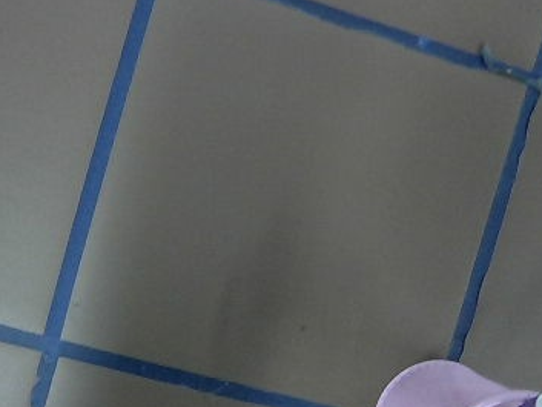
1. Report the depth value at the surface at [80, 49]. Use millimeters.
415 mm
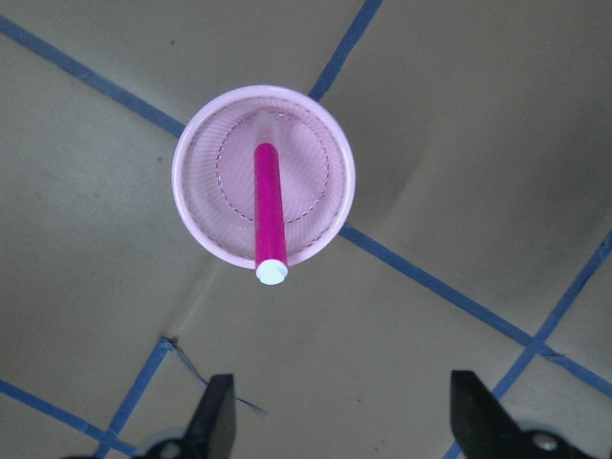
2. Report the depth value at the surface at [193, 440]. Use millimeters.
111 mm
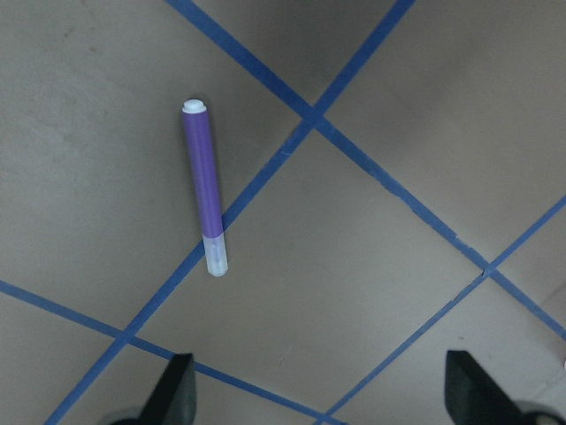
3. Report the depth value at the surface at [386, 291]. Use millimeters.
330 mm
